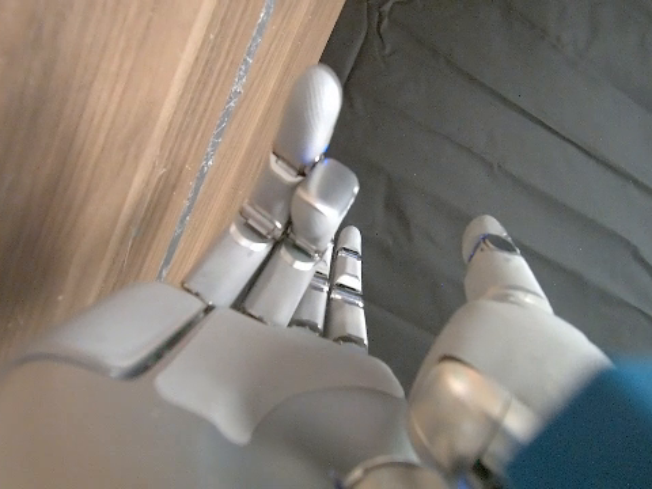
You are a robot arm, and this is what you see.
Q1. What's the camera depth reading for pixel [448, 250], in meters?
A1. 0.516 metres

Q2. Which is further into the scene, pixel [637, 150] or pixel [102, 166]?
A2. pixel [637, 150]

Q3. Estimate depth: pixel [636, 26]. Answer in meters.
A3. 0.460 metres

